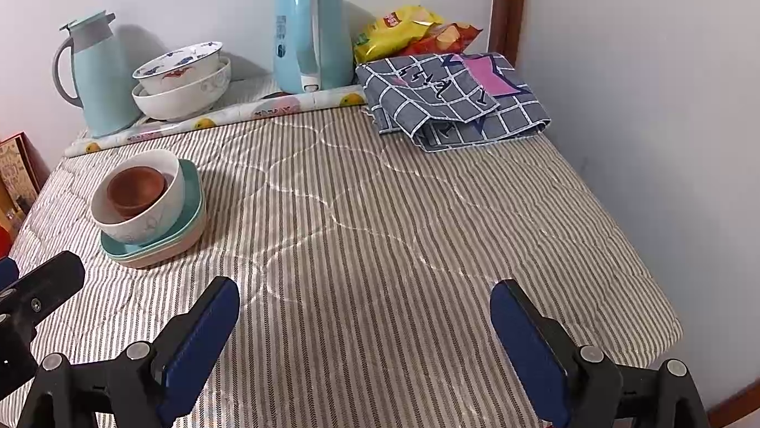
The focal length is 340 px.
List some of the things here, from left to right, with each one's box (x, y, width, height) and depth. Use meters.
1. blue electric kettle: [52, 11, 90, 125], 0.474 m
2. white bowl: [90, 150, 95, 94], 0.292 m
3. small brown bowl: [106, 166, 61, 54], 0.329 m
4. white bowl: [132, 55, 99, 66], 0.490 m
5. white bowl: [132, 41, 90, 53], 0.468 m
6. yellow snack bag: [354, 6, 90, 58], 0.584 m
7. folded checkered cloth: [357, 54, 193, 97], 0.490 m
8. red snack bag: [395, 23, 86, 33], 0.531 m

